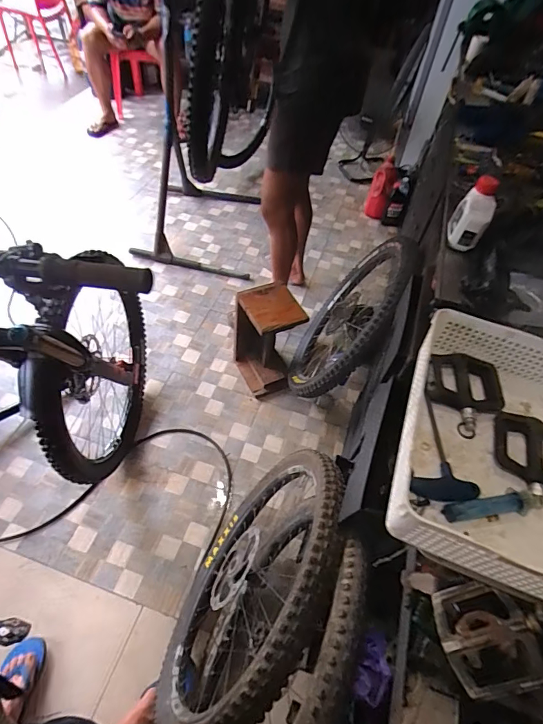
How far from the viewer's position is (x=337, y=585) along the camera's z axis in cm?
70.2

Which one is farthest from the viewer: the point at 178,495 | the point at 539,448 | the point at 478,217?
the point at 178,495

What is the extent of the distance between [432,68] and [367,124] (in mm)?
423

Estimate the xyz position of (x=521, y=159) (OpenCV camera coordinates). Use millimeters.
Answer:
(752, -609, 1222)

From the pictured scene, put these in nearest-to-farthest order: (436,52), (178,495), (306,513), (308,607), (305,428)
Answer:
(308,607) < (306,513) < (178,495) < (305,428) < (436,52)

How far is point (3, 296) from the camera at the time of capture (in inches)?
33.81

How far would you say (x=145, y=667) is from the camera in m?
1.081

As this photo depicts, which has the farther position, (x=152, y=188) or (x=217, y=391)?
(x=152, y=188)

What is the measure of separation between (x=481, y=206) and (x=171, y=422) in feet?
3.924

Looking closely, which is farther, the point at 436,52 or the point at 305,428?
the point at 436,52

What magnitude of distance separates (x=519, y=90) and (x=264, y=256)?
122.1 centimetres

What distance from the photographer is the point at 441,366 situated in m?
0.609

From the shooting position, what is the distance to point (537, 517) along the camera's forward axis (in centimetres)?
49.4

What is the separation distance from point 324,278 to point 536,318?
4.469 feet

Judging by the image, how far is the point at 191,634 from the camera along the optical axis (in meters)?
1.061

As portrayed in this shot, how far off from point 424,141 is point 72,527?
8.909 ft

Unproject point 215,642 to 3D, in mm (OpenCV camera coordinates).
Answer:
(-149, 752, 1092)

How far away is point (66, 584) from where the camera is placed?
1190 mm

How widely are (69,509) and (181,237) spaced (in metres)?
1.418

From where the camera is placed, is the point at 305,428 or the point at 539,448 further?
the point at 305,428

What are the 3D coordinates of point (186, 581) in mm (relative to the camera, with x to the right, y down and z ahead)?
(-254, 659, 1222)

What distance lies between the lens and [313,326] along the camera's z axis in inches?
69.72

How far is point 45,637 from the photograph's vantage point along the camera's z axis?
3.636 ft
